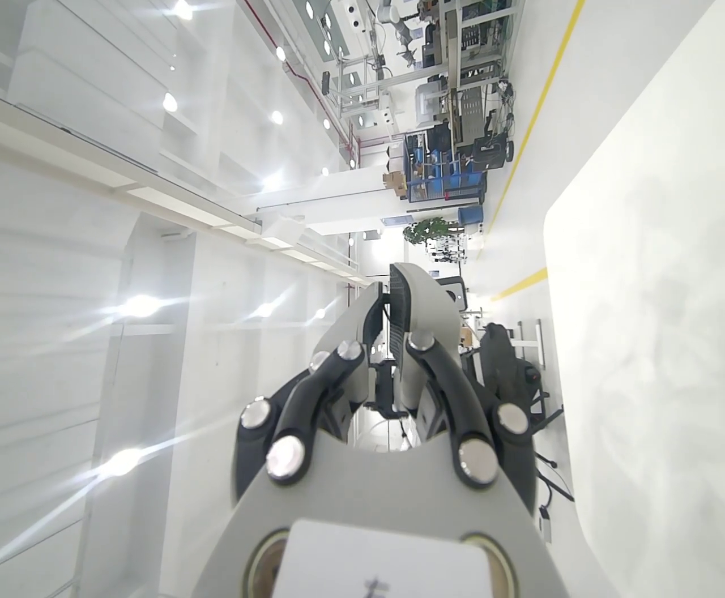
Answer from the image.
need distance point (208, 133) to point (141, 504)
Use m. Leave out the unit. 5.56
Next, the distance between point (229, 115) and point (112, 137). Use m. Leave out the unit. 1.89
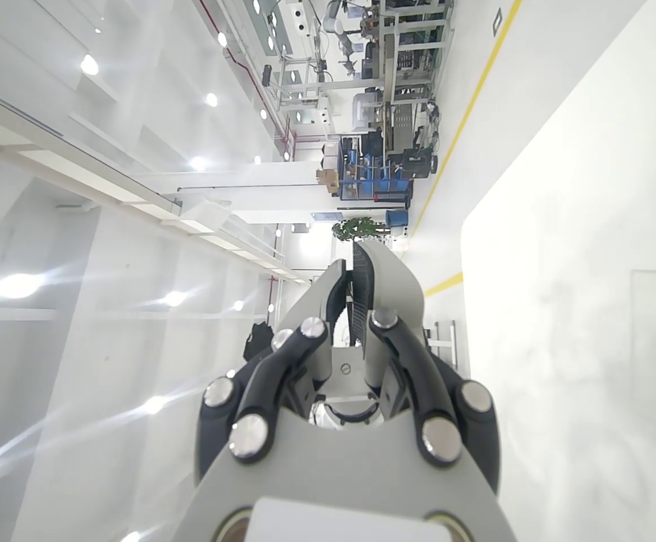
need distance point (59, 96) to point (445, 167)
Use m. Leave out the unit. 4.81
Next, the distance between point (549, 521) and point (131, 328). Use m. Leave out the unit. 5.38
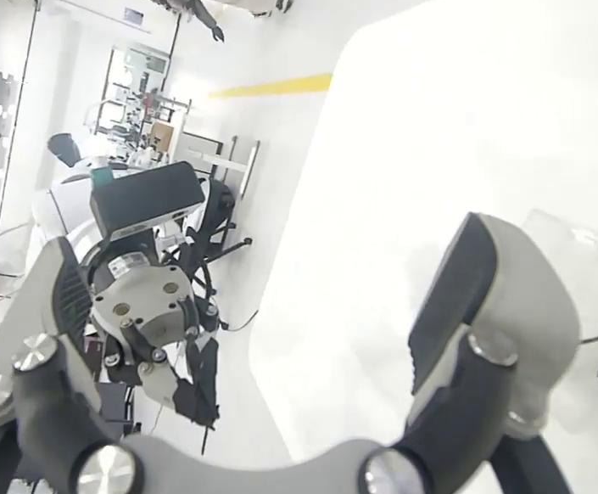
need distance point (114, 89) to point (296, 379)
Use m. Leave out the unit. 6.62
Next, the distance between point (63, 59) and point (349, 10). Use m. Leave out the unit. 5.79
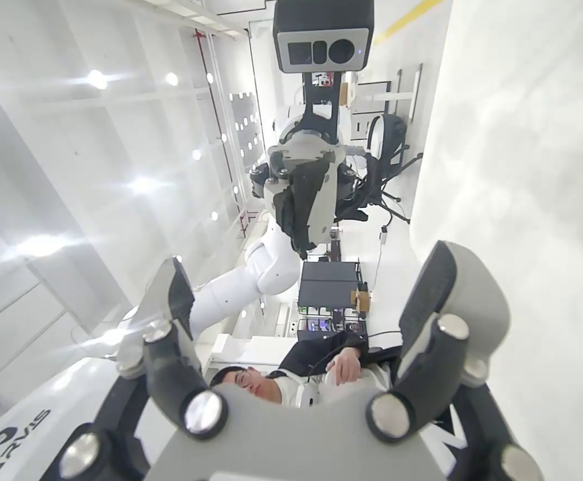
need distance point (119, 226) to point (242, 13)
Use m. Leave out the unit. 5.51
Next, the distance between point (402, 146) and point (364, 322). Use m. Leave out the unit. 3.23
